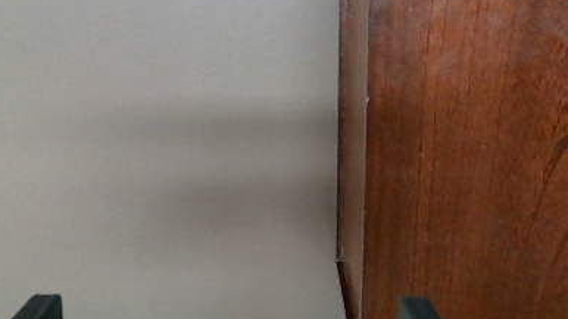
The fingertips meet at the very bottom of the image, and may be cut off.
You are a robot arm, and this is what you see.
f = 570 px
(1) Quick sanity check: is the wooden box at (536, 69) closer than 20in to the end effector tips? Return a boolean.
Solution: True
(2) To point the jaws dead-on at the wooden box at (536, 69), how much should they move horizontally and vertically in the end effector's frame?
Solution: 7.2in to the right, then 2.4in up
